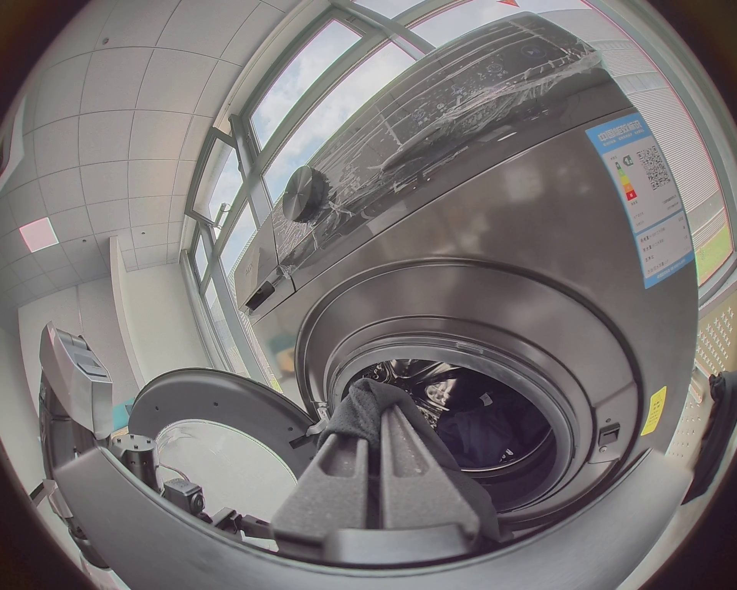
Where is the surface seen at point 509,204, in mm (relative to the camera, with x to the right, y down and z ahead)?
(90, -58, 104)

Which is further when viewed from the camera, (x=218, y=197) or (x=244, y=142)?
(x=218, y=197)

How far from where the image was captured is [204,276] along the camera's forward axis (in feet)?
8.824

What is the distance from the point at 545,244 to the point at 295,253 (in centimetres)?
22.8

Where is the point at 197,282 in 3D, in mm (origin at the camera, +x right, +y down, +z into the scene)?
(-3091, -213, 2888)

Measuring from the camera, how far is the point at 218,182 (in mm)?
1900

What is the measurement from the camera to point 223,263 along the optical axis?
2.280m

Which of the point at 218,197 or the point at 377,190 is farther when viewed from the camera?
the point at 218,197

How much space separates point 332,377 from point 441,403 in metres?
0.411

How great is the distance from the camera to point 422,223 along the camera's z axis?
140mm

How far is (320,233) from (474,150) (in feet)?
0.488

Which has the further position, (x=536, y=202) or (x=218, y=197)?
(x=218, y=197)

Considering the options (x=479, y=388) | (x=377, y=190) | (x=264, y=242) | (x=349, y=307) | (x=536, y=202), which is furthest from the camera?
(x=479, y=388)

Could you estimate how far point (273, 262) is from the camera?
243 mm

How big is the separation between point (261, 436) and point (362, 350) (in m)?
0.242

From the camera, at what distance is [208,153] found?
1.465m

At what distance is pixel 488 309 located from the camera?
136mm

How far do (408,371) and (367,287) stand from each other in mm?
447

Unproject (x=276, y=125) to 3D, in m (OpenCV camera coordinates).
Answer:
(-0.765, -1.405, 1.247)

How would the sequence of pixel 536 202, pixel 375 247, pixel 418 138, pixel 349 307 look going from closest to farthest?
1. pixel 536 202
2. pixel 418 138
3. pixel 375 247
4. pixel 349 307

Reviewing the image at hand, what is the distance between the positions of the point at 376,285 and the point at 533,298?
12.8 cm

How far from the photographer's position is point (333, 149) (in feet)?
0.548

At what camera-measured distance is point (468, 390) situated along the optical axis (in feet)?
1.488
